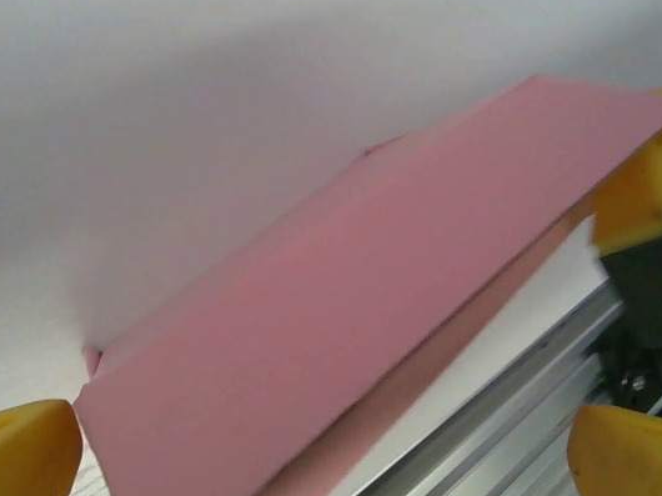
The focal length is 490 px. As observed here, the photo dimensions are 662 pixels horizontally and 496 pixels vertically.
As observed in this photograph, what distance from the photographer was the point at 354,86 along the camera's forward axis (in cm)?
23.1

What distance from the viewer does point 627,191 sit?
0.412 feet

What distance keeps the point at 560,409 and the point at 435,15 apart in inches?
9.96

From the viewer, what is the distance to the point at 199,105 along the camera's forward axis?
19.6cm

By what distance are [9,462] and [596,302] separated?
1.151 ft

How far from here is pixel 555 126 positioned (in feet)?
0.42

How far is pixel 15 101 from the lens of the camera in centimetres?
16.4

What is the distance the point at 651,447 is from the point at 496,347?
22.0 centimetres

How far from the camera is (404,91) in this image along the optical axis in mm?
245

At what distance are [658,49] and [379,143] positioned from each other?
11.19 inches

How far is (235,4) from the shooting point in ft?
0.67

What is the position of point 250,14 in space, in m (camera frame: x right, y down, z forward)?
(-0.034, -0.100, 0.207)

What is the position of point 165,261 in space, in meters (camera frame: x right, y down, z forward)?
(-0.064, 0.005, 0.188)

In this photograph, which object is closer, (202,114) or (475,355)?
(202,114)

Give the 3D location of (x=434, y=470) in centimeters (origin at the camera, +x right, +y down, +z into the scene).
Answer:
(5.6, 12.0, 26.4)

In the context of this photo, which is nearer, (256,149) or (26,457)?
(26,457)

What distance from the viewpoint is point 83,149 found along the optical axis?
0.571 feet

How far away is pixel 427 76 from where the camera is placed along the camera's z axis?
0.832 feet

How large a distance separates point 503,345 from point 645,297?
16.1cm

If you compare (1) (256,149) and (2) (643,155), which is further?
(1) (256,149)

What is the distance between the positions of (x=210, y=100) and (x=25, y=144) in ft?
0.23

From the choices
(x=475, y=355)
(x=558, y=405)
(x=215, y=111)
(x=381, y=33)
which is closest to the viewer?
(x=215, y=111)

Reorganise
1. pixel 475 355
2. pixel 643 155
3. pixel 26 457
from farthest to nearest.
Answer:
pixel 475 355
pixel 643 155
pixel 26 457
